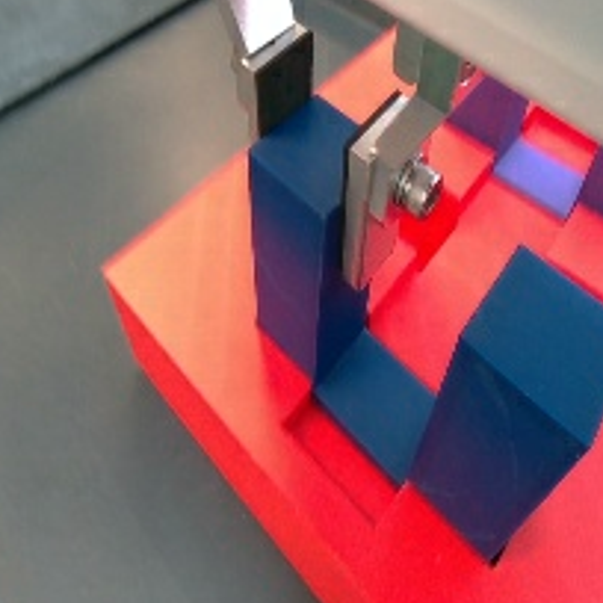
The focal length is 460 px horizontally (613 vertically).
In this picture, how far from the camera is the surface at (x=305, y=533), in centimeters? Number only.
14.9
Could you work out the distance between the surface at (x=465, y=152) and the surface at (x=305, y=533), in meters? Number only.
0.162
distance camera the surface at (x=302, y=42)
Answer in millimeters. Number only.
132
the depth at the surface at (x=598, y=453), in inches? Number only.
6.0
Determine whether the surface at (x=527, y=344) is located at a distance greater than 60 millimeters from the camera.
yep
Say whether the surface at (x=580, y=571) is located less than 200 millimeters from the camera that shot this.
yep
